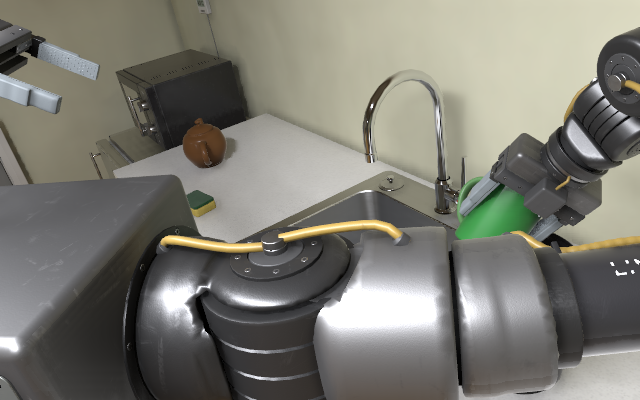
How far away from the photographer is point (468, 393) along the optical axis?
0.971ft

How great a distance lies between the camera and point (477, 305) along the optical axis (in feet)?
0.914

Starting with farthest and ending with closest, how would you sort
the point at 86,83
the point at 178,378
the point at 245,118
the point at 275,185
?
1. the point at 86,83
2. the point at 245,118
3. the point at 275,185
4. the point at 178,378

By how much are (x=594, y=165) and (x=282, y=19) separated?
1315 mm

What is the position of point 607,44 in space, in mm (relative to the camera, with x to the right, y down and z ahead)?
(252, -136, 457)

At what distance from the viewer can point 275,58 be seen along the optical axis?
182.0cm

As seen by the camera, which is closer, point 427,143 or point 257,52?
point 427,143

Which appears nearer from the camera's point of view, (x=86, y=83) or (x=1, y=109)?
(x=1, y=109)

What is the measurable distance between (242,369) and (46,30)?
2.415 metres

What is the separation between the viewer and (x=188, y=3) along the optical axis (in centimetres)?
231.8

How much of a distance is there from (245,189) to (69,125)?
136.8 centimetres

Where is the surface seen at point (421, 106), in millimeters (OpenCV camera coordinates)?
(247, -227, 1268)

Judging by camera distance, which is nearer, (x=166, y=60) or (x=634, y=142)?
(x=634, y=142)

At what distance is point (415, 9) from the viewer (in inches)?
45.41

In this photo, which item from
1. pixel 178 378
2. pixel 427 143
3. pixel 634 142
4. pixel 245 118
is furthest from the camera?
pixel 245 118

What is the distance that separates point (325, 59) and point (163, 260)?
4.282ft

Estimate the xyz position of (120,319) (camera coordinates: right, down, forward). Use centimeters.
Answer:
(-11.6, 7.0, 30.4)

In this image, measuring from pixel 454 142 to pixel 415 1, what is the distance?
1.075ft

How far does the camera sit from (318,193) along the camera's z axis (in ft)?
4.632

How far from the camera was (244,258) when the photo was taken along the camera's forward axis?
320mm

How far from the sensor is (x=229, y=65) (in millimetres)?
2054

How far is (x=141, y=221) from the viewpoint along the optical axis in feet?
1.083

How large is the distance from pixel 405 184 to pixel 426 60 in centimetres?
32.9
